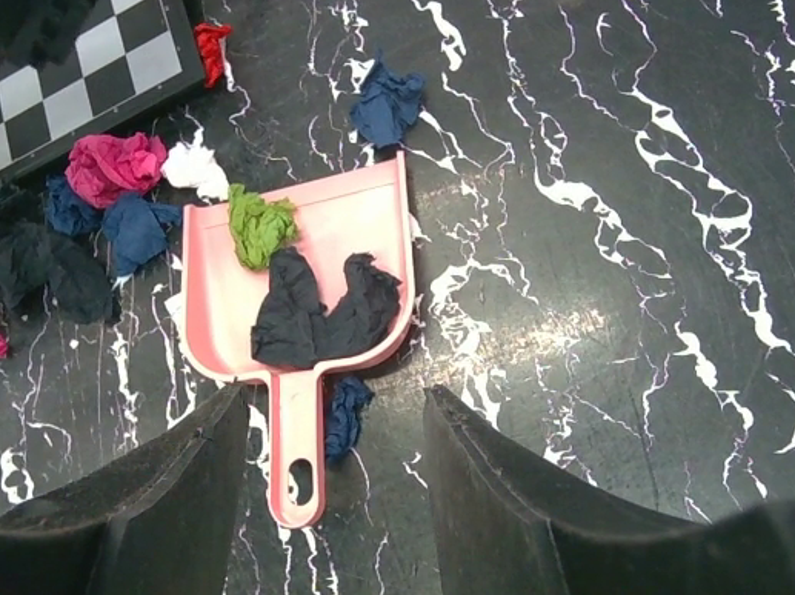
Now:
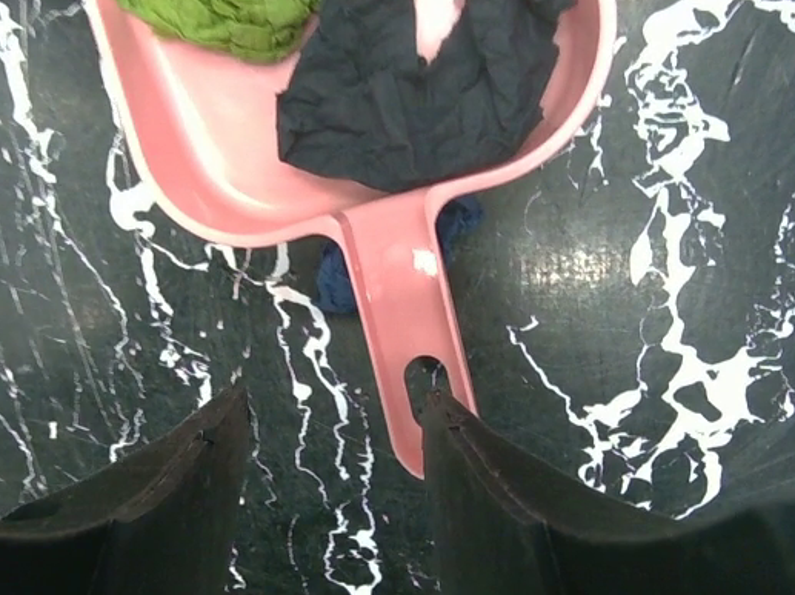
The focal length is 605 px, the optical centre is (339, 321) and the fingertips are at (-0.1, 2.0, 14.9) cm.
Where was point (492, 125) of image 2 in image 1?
[358, 336]
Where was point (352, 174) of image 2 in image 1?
[287, 361]
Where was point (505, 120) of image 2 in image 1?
[364, 334]
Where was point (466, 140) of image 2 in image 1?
[343, 342]
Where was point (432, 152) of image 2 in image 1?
[327, 348]
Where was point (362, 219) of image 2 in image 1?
[286, 379]
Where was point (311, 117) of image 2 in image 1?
[267, 335]
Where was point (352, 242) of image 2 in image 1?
[277, 389]
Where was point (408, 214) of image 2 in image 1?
[307, 378]
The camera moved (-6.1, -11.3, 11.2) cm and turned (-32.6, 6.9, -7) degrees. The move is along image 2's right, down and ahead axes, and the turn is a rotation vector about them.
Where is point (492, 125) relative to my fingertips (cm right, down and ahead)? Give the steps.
Match in image 1: (358, 336)
Lens distortion: small
Without the rotation = (358, 336) rotated by (32.6, -6.9, 7) degrees = (302, -48)
Parallax in x = 302 − 492 = -190 px
Pixels from centre = 302 − 339 = -37 px
Depth = (focal length × move right − pixels from centre × move ahead) ÷ parallax = (605 × (-6.1) − (-37) × 11.2) ÷ (-190) = (-3690.5 − (-414.4)) ÷ (-190) = -3276.1 ÷ (-190) = 17.2 cm
Right of the camera = (x − centre x) × depth ÷ focal length = (492 − 339) × 17.2 ÷ 605 = 4.3 cm
Down from the camera = (y − centre y) × depth ÷ focal length = (125 − 321) × 17.2 ÷ 605 = -5.6 cm
Offset = (right, down, depth) − fingertips = (4.3, -5.6, 17.2) − (-0.1, 2.0, 14.9) = (4.4, -7.6, 2.3) cm
Between the fingers? no
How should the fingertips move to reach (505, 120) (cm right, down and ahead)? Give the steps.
Match in image 1: (364, 334)
Lens distortion: small
Without the rotation = (364, 334) rotated by (32.6, -6.9, 7) degrees = (309, -49)
Parallax in x = 309 − 505 = -196 px
Pixels from centre = 309 − 339 = -30 px
Depth = (focal length × move right − pixels from centre × move ahead) ÷ parallax = (605 × (-6.1) − (-30) × 11.2) ÷ (-196) = (-3690.5 − (-336)) ÷ (-196) = -3354.5 ÷ (-196) = 17.1 cm
Right of the camera = (x − centre x) × depth ÷ focal length = (505 − 339) × 17.1 ÷ 605 = 4.7 cm
Down from the camera = (y − centre y) × depth ÷ focal length = (120 − 321) × 17.1 ÷ 605 = -5.7 cm
Offset = (right, down, depth) − fingertips = (4.7, -5.7, 17.1) − (-0.1, 2.0, 14.9) = (4.8, -7.7, 2.2) cm
Between the fingers? no
